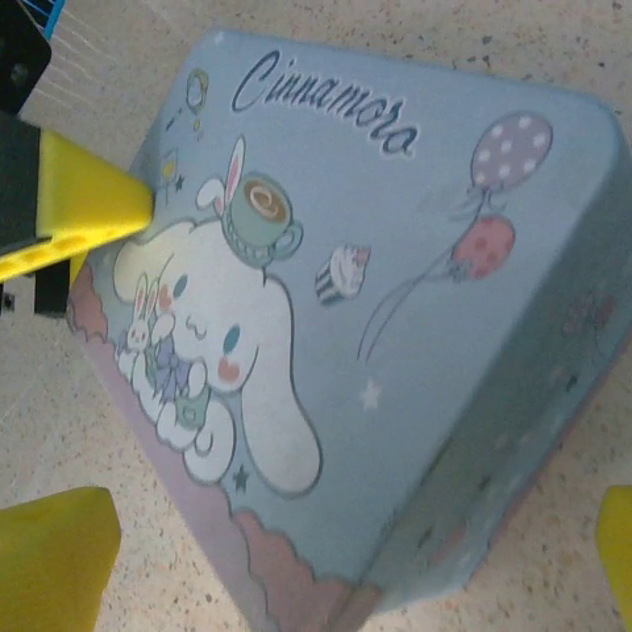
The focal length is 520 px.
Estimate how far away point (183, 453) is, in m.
0.14
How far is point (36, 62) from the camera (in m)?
0.23
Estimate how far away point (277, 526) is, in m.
0.11
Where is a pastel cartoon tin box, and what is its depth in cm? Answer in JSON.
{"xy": [394, 266], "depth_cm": 11.0}
